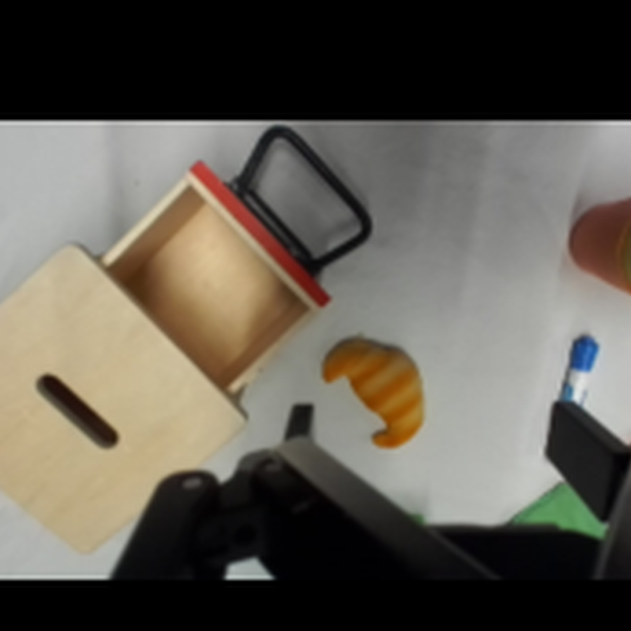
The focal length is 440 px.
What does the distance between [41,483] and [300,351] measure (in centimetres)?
21.4

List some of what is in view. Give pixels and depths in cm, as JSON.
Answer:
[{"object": "box", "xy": [71, 399], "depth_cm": 30.6}]

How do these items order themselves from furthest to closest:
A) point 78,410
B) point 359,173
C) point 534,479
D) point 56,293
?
point 534,479 → point 359,173 → point 78,410 → point 56,293

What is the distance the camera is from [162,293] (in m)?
0.39

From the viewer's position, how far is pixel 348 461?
1.383 ft

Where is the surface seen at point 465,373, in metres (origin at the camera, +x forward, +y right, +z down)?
(0.404, 0.141, 0.055)

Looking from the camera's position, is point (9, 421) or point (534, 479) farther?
point (534, 479)

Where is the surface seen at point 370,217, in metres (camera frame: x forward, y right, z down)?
(0.348, 0.043, -0.076)

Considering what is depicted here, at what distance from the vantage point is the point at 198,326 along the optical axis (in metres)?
0.39

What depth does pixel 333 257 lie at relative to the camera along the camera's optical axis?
34.8 cm

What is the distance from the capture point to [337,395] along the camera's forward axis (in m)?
0.41

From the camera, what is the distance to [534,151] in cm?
36.4

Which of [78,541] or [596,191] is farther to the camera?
[596,191]

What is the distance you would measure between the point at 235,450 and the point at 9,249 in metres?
0.25

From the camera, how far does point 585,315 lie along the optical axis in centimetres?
39.2

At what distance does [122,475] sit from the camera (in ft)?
0.98

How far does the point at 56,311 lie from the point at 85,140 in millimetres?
159

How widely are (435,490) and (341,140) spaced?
33.9 cm
